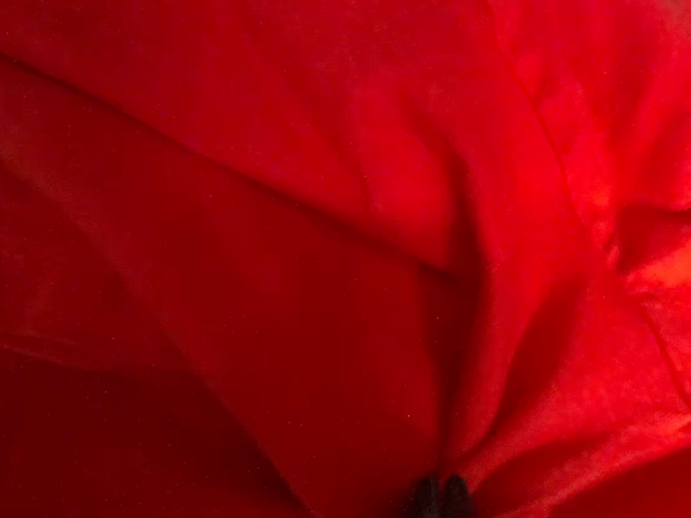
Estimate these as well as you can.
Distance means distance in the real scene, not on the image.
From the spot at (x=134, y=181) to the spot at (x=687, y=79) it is 13 cm.
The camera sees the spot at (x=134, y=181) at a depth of 10 cm.
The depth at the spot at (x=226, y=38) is 10 cm.
